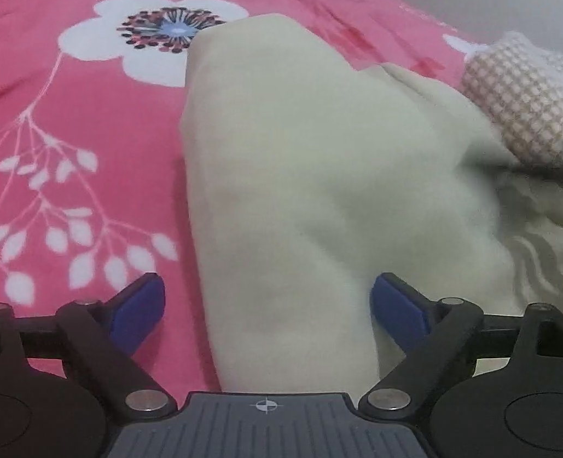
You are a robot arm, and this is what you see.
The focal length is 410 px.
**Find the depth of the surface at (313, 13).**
20.5 inches

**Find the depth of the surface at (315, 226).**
5.5 inches

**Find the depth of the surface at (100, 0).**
16.0 inches

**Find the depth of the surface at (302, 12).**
20.3 inches

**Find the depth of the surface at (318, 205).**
5.6 inches

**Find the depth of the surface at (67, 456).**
1.9 inches

